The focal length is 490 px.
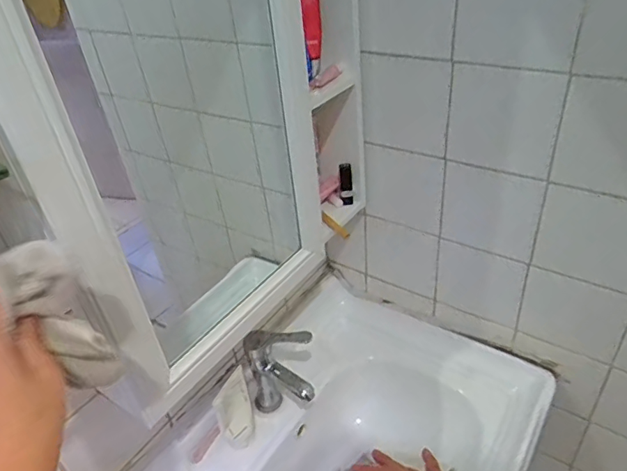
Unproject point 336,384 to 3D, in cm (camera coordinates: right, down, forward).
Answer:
(4.3, 28.3, 92.8)

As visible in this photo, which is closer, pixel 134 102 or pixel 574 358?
pixel 574 358

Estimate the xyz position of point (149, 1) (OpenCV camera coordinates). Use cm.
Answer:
(-34.2, -48.9, 101.7)

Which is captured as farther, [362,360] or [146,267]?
[146,267]

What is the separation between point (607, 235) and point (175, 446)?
2.446 feet

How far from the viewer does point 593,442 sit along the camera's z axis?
92.3 centimetres

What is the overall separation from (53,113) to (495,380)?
85.5 centimetres

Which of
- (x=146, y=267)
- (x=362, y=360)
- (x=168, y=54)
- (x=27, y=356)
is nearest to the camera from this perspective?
(x=27, y=356)

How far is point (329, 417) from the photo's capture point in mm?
911

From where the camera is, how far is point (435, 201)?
2.806 ft

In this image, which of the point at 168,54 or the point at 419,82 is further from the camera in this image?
the point at 168,54

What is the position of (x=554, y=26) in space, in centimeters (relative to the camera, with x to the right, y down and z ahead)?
(27.9, -24.3, 56.5)

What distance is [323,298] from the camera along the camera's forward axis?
40.43 inches

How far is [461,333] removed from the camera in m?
0.967

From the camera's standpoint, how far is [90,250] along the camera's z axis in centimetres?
42.7

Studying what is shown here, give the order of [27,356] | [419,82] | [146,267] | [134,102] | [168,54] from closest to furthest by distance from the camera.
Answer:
[27,356]
[419,82]
[168,54]
[134,102]
[146,267]

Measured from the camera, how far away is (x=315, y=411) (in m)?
0.912

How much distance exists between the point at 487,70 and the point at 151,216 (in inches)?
43.31

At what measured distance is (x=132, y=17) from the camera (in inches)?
42.72

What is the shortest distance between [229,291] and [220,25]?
592mm

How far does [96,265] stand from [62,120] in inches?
5.12

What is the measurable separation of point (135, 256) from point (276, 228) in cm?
155.3

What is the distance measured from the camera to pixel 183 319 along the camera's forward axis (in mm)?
1157
